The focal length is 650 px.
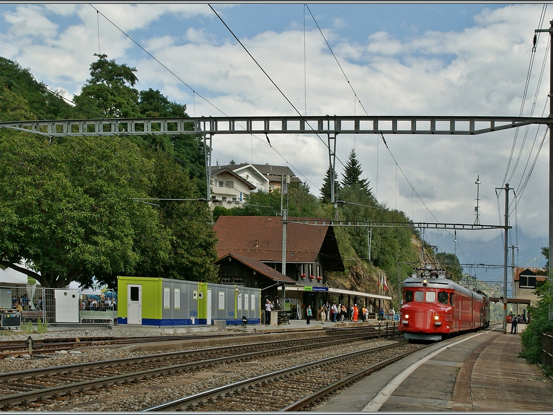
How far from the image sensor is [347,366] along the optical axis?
58.9 ft

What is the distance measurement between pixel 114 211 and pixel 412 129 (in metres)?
20.4

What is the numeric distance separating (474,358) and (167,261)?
24662mm

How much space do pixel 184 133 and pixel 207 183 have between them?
3.43 metres

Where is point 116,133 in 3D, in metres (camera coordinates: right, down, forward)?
(-5.20, -2.40, 21.20)

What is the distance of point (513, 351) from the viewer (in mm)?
27395

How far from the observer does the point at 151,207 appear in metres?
39.3

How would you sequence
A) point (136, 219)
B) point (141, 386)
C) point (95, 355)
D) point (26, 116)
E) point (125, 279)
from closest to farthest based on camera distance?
1. point (141, 386)
2. point (95, 355)
3. point (125, 279)
4. point (136, 219)
5. point (26, 116)

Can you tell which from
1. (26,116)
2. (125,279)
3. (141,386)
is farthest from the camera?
(26,116)

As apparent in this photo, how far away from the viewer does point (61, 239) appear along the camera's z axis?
33.0m

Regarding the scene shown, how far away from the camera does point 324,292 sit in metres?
61.8

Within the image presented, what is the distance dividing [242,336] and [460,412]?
1737 cm

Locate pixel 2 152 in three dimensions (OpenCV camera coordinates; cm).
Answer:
(-1452, -293, 3462)

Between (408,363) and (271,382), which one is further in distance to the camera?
(408,363)

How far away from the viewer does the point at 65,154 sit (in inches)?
1359

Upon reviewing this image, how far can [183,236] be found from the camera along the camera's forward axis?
45841 millimetres

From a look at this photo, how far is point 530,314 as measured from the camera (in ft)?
77.6

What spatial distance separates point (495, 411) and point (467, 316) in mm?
30537

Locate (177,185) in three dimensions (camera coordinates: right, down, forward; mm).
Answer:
(-7070, -1554, 46778)

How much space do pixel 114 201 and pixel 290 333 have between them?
11652mm

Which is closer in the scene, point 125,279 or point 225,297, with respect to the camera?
point 125,279

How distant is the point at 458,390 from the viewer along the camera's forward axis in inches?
507

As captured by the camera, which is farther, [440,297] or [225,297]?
[225,297]
